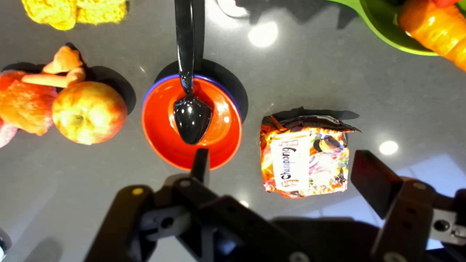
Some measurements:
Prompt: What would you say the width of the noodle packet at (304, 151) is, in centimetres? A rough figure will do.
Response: 13 centimetres

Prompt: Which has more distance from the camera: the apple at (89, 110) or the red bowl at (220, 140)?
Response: the red bowl

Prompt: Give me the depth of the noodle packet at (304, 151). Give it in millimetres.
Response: 384 millimetres

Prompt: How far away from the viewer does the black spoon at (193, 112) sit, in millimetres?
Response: 367 millimetres

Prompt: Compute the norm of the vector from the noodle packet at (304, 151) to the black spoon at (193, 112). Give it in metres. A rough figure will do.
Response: 0.17 metres

